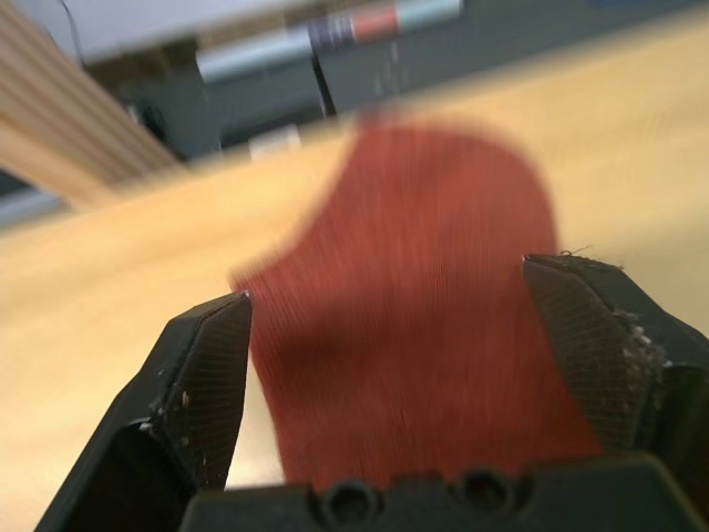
(1) The surface at x=504, y=365 vs the surface at x=204, y=353: is the first one nearer the camera? (yes/no)
Solution: no
(2) Any idea how far the surface at x=499, y=237 is from the surface at x=520, y=305, in cm?
Solution: 1.9cm
(3) I want the one farther from the camera, the surface at x=428, y=205 or the surface at x=485, y=432.
Solution: the surface at x=428, y=205
(4) How far is it from the red sock at x=410, y=321 over to the surface at x=504, y=365, in cm?
Solution: 2.4cm
(5) How far does the red sock at x=410, y=321 lie from the point of view of this shot, in cm?
Solution: 10.7cm
(6) How far into the scene is the surface at x=307, y=252, counting from the camera, in cm?
Solution: 11.8cm
